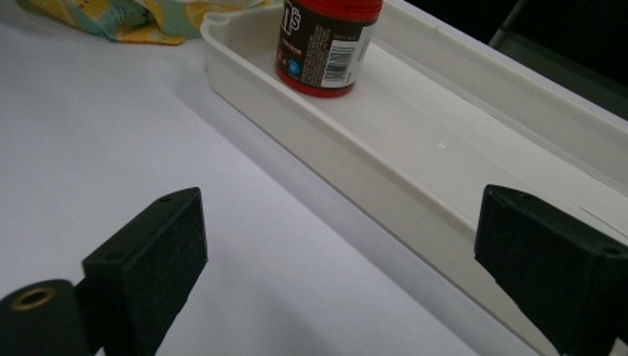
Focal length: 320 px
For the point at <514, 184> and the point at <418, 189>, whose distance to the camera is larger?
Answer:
The point at <514, 184> is further.
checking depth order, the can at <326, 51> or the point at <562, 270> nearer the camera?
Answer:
The closer one is the point at <562, 270>.
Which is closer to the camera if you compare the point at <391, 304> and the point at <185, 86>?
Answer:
The nearer one is the point at <391, 304>.
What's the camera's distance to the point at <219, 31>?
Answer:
The depth is 8 in.
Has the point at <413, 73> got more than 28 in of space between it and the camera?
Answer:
no
